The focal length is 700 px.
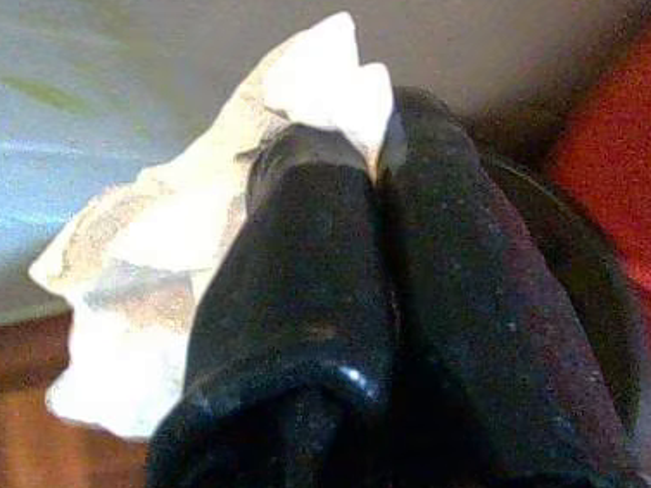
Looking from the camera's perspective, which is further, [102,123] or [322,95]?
[102,123]

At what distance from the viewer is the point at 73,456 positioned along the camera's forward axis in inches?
27.11

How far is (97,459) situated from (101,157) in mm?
430

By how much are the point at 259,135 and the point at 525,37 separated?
1.020 ft

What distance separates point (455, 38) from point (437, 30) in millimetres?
18

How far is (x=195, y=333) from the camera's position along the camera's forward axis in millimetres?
63

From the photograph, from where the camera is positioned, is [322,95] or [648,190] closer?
[322,95]

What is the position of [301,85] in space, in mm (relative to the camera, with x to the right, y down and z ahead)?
(-3, -18, 80)

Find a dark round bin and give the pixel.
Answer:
[584,276]

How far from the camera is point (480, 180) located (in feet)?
0.226

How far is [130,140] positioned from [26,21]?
118 mm

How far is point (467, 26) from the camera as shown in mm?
329

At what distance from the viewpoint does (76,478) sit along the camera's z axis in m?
0.685

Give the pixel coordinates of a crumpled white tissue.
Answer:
[170,276]

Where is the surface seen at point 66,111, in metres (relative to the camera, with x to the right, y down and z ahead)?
(-0.113, -0.058, 0.300)

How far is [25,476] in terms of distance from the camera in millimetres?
690

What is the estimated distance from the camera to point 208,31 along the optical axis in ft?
0.883

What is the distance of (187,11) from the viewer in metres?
0.251
